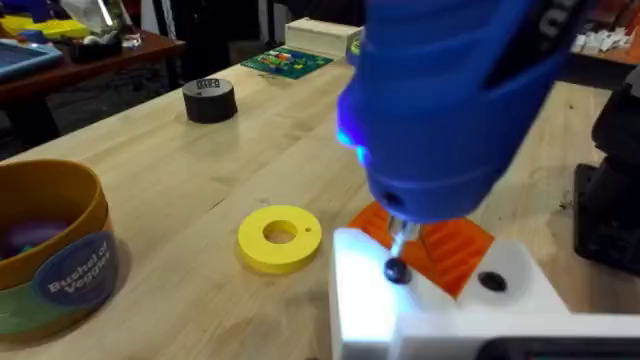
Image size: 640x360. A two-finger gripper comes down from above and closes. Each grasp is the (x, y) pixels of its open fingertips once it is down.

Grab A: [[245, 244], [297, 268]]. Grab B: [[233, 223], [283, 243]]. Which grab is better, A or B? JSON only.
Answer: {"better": "B", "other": "too_narrow"}

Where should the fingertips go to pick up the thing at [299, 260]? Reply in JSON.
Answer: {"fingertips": [[236, 232], [295, 276]]}

